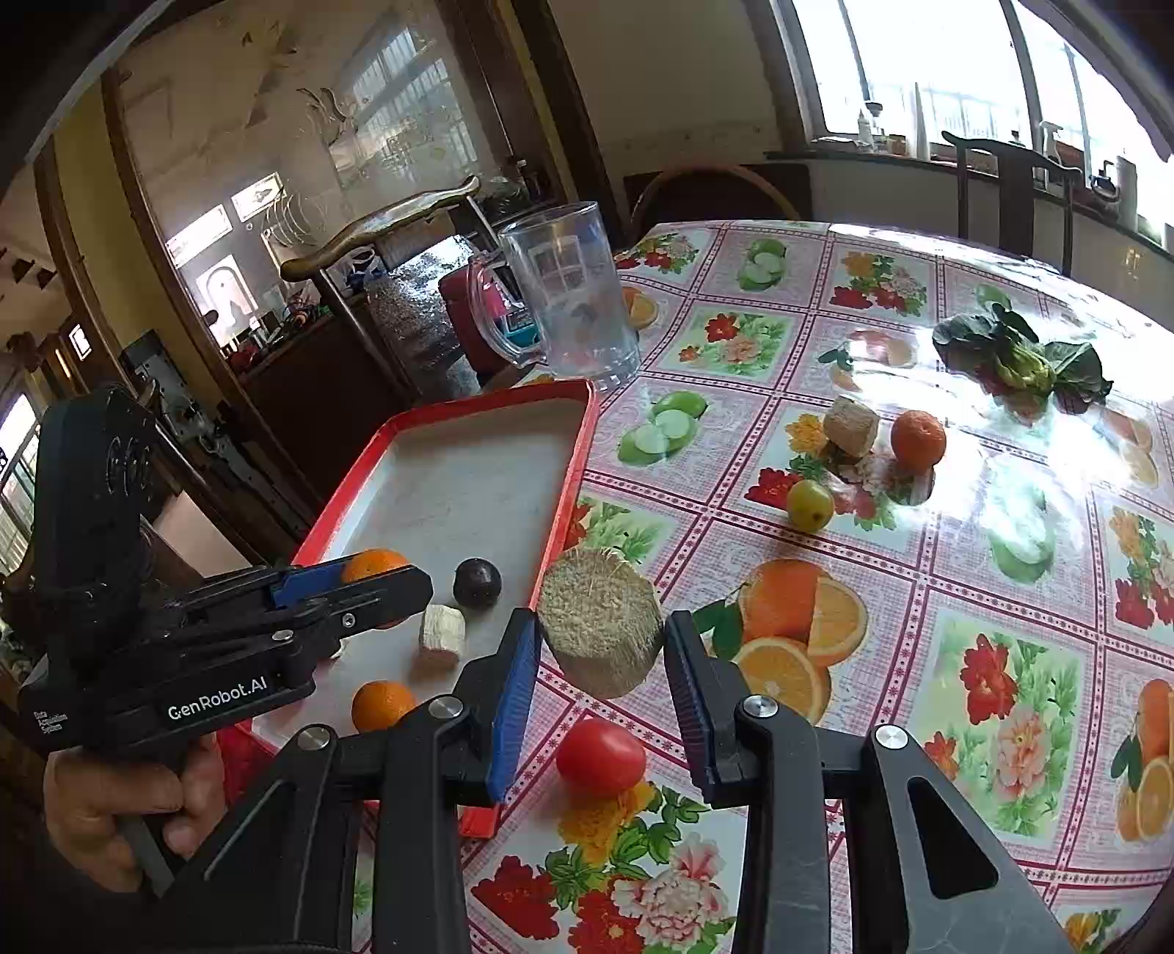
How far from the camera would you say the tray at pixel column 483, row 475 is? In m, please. The camera is 0.327 meters from the tray at pixel column 483, row 475.
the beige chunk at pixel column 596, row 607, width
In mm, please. Approximately 30 millimeters.
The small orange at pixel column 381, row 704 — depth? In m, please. Close to 0.178 meters.
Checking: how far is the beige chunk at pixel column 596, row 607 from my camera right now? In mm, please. I'd estimate 112 millimeters.
